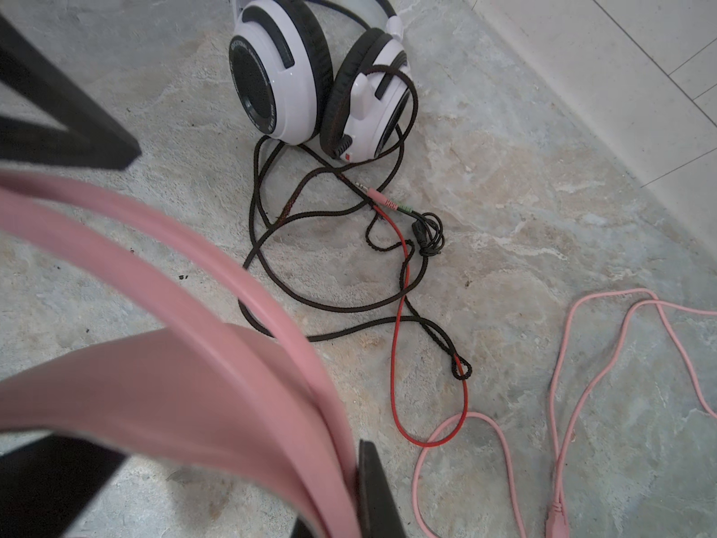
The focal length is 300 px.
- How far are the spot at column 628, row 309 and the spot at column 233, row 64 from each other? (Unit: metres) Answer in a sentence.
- distance from the spot at column 628, row 309 to the spot at column 233, row 64 is roughly 0.477 m
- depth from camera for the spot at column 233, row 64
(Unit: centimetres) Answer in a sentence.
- The spot at column 233, row 64 lies at roughly 26.0 cm from the camera.
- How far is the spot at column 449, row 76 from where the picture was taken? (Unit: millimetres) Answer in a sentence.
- Relative to the camera, the spot at column 449, row 76 sits at a depth of 393 mm.
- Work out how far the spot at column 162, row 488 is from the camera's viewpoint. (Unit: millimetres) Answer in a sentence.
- Along the camera's viewing axis, the spot at column 162, row 488 is 218 mm out.
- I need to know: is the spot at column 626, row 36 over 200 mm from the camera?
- Yes.
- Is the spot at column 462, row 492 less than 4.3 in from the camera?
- No.
